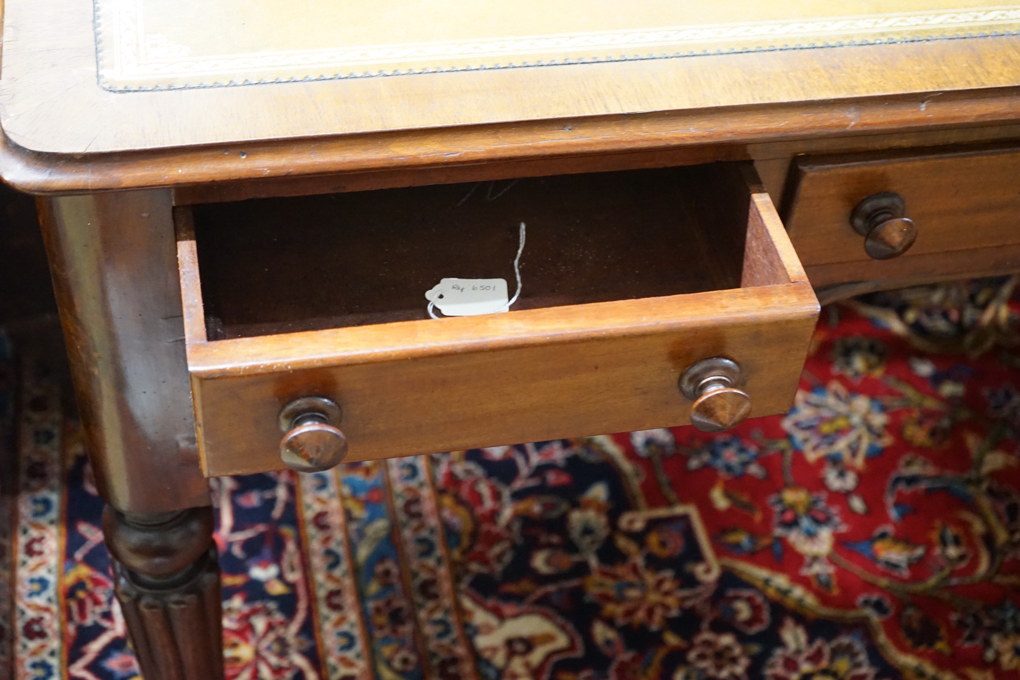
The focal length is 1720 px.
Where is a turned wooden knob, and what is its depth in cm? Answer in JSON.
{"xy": [715, 395], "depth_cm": 96.0}
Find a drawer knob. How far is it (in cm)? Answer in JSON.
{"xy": [311, 435], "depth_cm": 93.3}
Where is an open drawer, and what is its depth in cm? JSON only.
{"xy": [497, 367], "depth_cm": 93.7}
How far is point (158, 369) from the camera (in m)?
1.025
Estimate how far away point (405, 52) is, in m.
1.009
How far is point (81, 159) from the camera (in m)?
0.920
